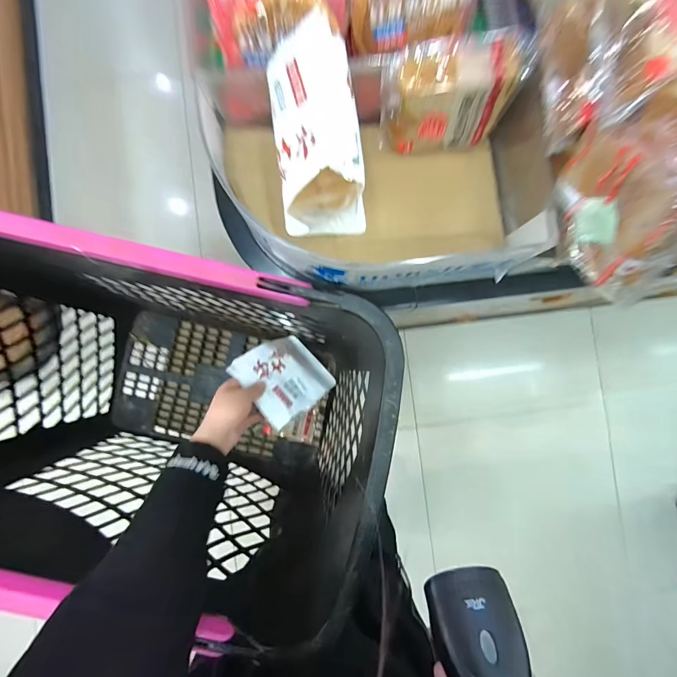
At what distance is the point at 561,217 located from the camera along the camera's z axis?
1.072 ft

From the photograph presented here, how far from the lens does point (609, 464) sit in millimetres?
1229

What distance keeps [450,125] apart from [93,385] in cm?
76.5

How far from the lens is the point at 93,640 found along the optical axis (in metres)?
0.25

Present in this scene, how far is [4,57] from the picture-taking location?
3.431 ft

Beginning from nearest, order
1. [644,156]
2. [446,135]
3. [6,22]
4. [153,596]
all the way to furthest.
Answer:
1. [644,156]
2. [153,596]
3. [446,135]
4. [6,22]

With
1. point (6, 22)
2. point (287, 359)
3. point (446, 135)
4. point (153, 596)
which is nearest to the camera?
point (153, 596)

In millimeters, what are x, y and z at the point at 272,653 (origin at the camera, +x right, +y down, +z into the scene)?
(-64, 307, 362)

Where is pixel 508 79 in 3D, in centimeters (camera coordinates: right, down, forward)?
(14.4, -22.1, 31.5)

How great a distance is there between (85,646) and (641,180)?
49.0cm

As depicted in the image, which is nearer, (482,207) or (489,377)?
(482,207)

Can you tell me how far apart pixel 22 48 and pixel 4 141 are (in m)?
0.34

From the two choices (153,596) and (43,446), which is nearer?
(153,596)

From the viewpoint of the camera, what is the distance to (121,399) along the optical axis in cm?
80.8

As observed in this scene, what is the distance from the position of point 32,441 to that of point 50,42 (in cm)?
132.5

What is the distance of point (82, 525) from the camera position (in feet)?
1.58

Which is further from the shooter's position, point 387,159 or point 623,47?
point 387,159

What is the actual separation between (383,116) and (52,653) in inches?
19.52

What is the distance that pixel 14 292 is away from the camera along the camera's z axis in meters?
0.53

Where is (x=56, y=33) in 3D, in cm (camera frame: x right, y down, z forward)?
(-90.8, -98.1, 119.2)

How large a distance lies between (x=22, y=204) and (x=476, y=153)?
127.3 cm

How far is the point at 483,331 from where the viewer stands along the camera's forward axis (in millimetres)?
1500

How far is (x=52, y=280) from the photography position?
0.58 meters
